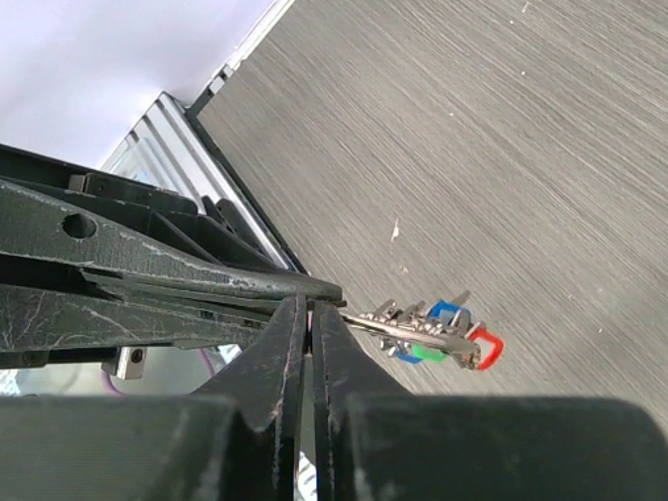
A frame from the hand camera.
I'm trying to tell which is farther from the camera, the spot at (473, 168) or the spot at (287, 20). It's the spot at (287, 20).
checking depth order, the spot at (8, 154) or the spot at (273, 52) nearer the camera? Should be the spot at (8, 154).
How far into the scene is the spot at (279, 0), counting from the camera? About 64.7 cm.
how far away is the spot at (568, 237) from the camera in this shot Roughly 43.7 cm from the viewpoint.
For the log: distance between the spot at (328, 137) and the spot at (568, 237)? That's roughly 26.9 cm.
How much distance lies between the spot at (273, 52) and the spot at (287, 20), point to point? Estimated: 4.2 cm.
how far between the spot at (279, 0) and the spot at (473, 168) Estimated: 34.9 cm.
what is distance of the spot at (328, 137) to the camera Close to 57.1 cm.
